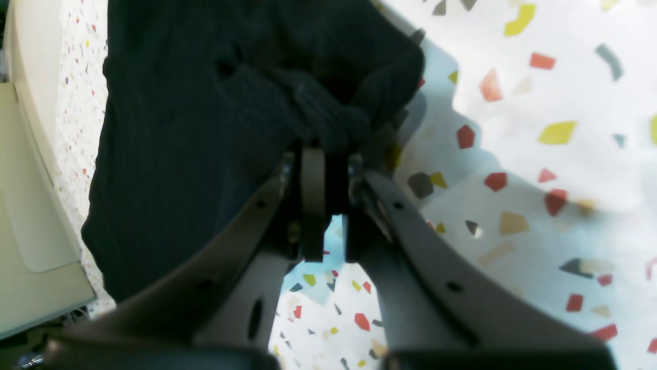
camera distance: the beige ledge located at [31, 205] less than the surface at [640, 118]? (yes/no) no
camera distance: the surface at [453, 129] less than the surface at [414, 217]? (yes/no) no
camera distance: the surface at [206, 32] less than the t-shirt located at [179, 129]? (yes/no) yes
